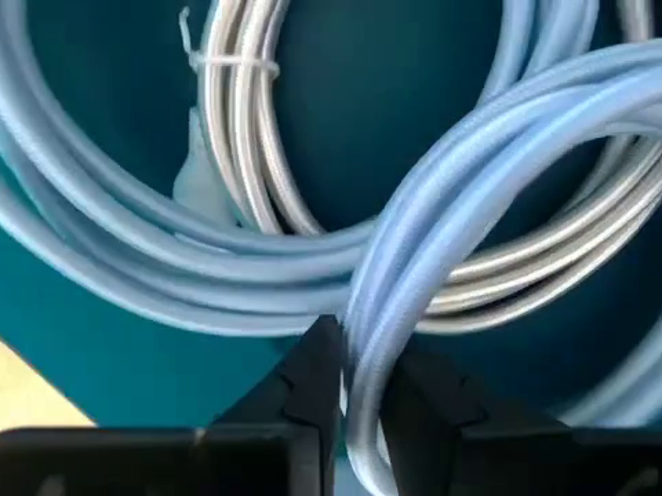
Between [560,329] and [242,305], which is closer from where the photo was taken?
[242,305]

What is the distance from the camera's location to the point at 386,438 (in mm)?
91

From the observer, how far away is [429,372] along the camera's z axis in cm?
7.5

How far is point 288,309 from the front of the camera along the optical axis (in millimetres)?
119

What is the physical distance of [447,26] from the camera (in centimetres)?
11.4

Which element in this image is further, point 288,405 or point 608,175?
point 608,175

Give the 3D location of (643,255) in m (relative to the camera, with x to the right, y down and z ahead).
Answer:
(0.093, 0.002, 0.136)

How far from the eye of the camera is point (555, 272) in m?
0.132

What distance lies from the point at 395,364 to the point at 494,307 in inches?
2.48

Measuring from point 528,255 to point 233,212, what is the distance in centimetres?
8.2

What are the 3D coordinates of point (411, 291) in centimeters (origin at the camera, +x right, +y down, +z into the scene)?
(1.5, 0.8, 8.3)

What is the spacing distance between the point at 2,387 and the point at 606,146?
24.1 cm

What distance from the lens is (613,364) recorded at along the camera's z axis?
150 mm

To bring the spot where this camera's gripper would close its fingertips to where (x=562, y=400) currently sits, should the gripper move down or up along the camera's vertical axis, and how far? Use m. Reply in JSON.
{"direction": "down", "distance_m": 0.032}

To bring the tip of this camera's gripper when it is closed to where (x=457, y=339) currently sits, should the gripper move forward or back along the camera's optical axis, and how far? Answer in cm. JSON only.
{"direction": "forward", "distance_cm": 3.9}

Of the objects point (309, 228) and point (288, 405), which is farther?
point (309, 228)

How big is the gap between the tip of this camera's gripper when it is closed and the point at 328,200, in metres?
0.041

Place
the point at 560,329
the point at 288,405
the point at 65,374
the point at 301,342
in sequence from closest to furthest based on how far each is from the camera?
the point at 288,405
the point at 301,342
the point at 560,329
the point at 65,374

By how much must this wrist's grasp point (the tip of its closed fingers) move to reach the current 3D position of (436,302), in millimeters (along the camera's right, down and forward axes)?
(25, -5, 18)

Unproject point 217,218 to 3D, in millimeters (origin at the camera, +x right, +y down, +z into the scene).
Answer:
(-33, -8, 127)

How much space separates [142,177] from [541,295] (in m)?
0.122

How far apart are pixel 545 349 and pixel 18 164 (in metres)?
0.161

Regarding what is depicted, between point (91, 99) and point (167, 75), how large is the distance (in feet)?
0.079

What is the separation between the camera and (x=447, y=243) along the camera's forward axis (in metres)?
0.081

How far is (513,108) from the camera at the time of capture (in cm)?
8.3

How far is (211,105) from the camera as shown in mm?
113

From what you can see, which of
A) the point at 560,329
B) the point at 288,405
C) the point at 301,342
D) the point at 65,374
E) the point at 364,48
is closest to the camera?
the point at 288,405
